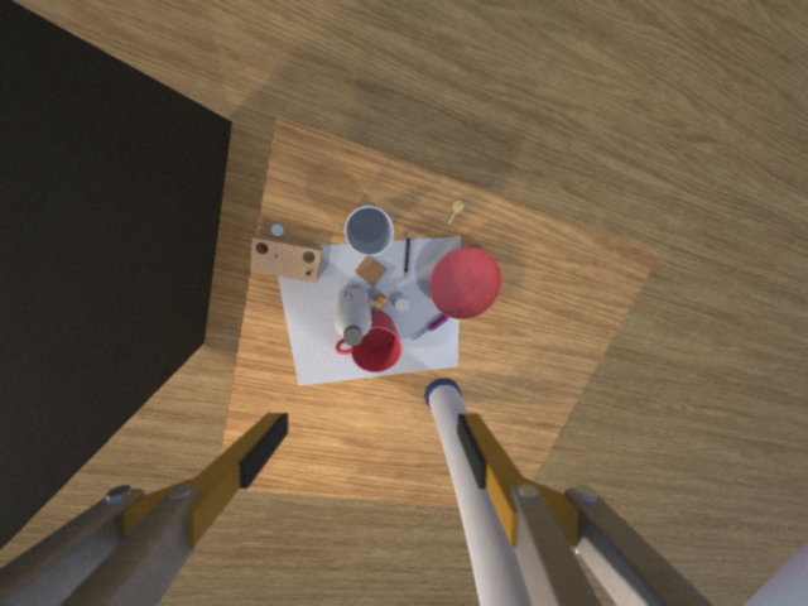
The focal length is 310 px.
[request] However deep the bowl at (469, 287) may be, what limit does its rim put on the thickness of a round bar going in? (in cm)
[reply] around 15.0 cm
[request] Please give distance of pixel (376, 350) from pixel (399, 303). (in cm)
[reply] around 12.5 cm
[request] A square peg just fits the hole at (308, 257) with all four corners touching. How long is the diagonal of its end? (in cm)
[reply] around 2.3 cm
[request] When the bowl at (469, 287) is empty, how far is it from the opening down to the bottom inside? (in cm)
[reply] around 4.4 cm
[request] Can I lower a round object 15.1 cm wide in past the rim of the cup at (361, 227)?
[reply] no
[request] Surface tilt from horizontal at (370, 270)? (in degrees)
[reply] around 20 degrees
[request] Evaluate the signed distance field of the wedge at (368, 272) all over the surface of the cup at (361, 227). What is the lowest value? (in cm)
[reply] around 2.4 cm
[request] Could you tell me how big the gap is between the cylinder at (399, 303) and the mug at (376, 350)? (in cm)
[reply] around 2.3 cm
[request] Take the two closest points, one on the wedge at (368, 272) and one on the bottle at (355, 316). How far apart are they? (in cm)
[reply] around 1.5 cm
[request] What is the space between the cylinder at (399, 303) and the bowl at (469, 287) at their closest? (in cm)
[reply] around 4.9 cm
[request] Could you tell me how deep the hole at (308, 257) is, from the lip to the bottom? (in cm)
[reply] around 1.7 cm
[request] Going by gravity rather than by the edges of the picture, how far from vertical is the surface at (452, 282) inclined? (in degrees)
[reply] around 89 degrees
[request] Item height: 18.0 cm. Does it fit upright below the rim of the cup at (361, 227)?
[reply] no
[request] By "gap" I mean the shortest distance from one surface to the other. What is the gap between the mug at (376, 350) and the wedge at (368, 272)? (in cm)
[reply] around 5.7 cm
